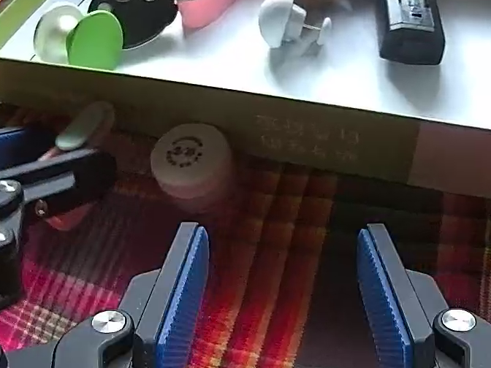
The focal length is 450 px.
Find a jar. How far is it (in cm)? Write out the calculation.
Pixel: (194, 163)
Endpoints: (164, 133), (226, 195)
Apparent size = √((226 − 164)² + (195 − 133)²) = 88 px
Physical size ≈ 3.0 cm
Distance from the camera = focal length × physical size ÷ apparent size = 450 × 3.0 ÷ 88 = 15.3 cm
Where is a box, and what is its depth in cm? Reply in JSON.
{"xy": [355, 144], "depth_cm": 13.8}
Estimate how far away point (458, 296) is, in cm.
12.1
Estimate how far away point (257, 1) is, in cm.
22.5
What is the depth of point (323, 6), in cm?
21.2
